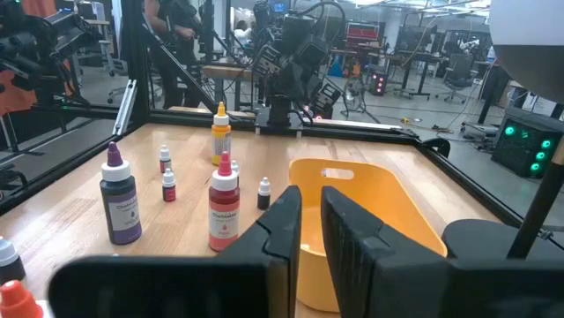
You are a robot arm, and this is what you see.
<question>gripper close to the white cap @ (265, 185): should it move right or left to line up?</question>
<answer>Left</answer>
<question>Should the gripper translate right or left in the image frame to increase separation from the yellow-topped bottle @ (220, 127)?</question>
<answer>Right</answer>
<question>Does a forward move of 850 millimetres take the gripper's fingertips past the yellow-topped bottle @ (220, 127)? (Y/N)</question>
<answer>Y</answer>
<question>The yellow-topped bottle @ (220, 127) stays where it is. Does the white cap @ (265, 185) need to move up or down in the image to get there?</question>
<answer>Up</answer>
